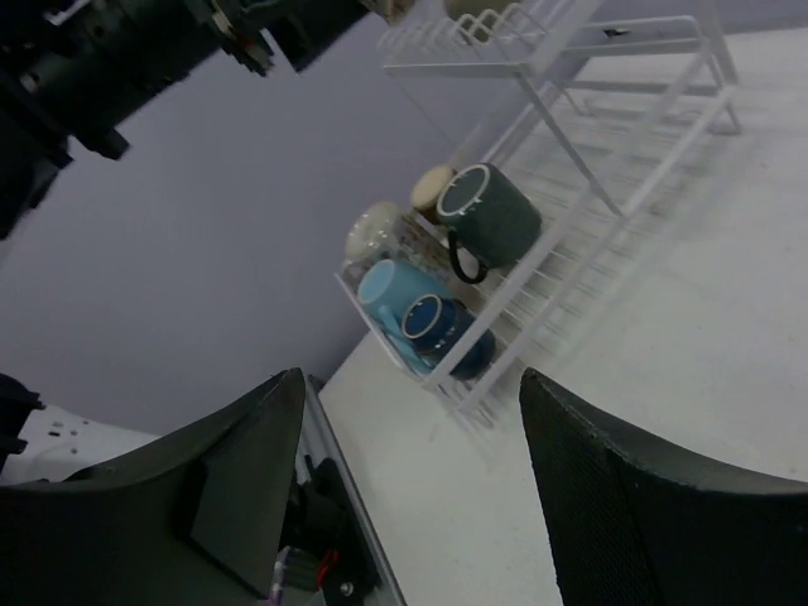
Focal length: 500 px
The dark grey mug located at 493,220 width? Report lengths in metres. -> 0.09
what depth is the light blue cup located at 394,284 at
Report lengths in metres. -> 0.51
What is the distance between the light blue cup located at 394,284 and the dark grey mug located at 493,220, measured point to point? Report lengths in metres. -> 0.12
